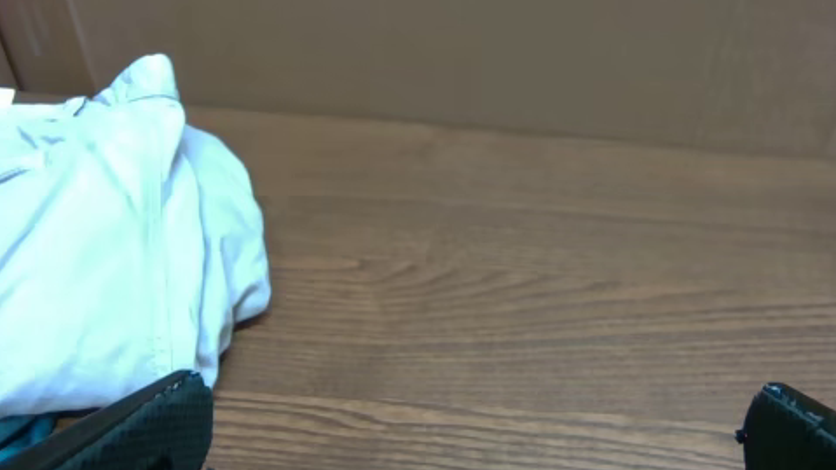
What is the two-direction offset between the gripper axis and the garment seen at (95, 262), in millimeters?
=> Left by 190 mm, down by 75 mm.
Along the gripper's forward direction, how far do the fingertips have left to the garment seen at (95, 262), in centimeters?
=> 16 cm.
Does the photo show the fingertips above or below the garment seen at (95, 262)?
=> Below.
